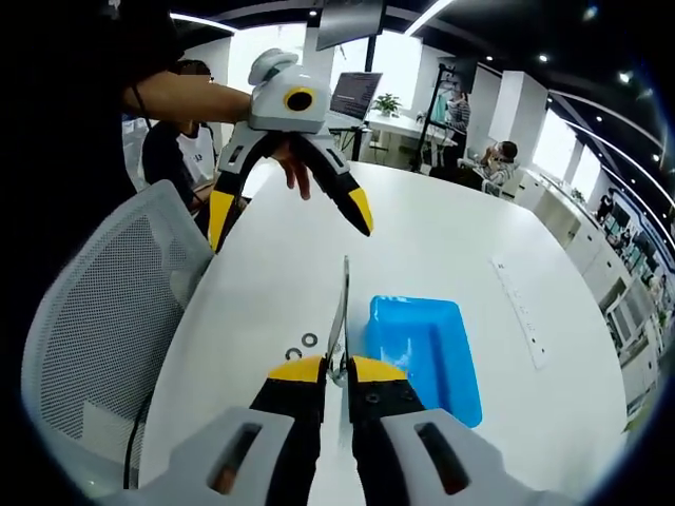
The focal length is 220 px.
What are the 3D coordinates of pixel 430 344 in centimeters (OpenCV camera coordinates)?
(12.6, 11.9, 27.2)

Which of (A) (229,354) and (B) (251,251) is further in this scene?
(B) (251,251)

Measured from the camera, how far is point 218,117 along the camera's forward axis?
22.6 centimetres

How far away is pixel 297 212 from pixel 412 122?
108.59 inches

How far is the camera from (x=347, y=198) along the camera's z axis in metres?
0.22

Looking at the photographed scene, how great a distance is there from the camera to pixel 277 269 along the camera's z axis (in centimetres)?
34.3

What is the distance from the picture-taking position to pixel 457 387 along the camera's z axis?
20.6 cm

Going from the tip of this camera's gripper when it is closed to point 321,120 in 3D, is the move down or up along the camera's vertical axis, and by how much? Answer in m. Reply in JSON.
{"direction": "up", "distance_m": 0.200}

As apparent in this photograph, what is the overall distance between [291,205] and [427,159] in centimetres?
215.8

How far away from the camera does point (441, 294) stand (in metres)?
0.34

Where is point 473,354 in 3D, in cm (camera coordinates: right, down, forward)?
(19.8, 14.3, 26.3)

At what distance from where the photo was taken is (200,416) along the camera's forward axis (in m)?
0.16

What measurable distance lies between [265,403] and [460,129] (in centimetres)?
240.5

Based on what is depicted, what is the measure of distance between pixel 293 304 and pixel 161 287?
0.20 m

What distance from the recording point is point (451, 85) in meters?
1.25

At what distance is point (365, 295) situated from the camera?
12.87 inches

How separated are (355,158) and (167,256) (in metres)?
0.96

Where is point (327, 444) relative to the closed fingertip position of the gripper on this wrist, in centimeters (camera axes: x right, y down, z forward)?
(-1.6, 13.2, 4.6)

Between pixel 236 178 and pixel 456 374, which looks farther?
pixel 456 374

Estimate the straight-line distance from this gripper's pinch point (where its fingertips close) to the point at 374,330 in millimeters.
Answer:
115

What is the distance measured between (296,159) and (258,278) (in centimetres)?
18.3

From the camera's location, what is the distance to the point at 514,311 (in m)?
0.33

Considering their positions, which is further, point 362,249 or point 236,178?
point 362,249

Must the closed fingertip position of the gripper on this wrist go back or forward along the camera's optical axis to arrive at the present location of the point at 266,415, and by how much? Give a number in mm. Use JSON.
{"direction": "back", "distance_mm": 72}

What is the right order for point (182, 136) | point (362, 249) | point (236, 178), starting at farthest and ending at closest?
1. point (182, 136)
2. point (362, 249)
3. point (236, 178)

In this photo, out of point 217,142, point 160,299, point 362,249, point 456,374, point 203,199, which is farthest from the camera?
point 217,142

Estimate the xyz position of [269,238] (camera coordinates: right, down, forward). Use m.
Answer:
(-0.127, -0.035, 0.393)
